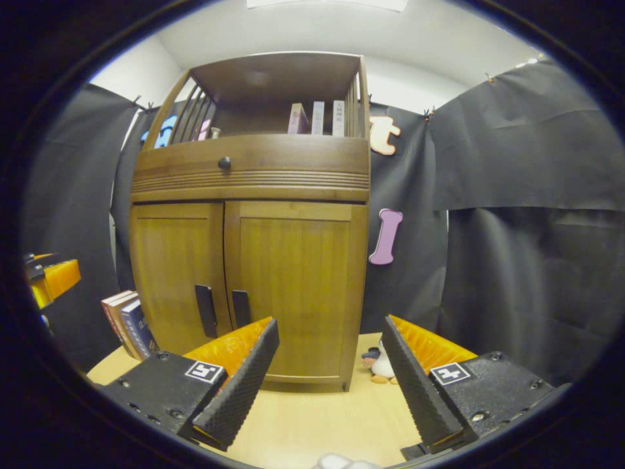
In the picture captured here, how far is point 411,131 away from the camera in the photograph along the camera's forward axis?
3.261 ft

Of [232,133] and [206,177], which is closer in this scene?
[206,177]

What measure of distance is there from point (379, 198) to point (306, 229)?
71.8 centimetres

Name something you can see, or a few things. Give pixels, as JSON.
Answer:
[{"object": "toy penguin", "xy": [377, 365]}]

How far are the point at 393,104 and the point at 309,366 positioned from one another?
1.515m

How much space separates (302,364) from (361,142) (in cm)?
57.7

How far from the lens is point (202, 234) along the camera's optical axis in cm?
38.6

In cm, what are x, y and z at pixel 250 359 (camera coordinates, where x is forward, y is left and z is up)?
(9.3, 3.6, -7.9)

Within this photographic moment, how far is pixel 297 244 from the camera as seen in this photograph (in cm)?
38.9

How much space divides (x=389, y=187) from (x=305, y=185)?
74.6 cm

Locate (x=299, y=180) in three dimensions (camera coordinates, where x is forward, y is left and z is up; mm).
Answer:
(379, 26, 114)

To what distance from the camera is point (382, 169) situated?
98.5cm

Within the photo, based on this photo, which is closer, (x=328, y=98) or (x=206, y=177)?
(x=206, y=177)

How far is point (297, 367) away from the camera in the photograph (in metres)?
0.407

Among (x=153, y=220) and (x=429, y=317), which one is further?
(x=429, y=317)

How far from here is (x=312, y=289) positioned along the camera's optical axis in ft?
1.291

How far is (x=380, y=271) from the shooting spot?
98.8 cm

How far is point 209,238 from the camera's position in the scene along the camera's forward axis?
0.387 metres
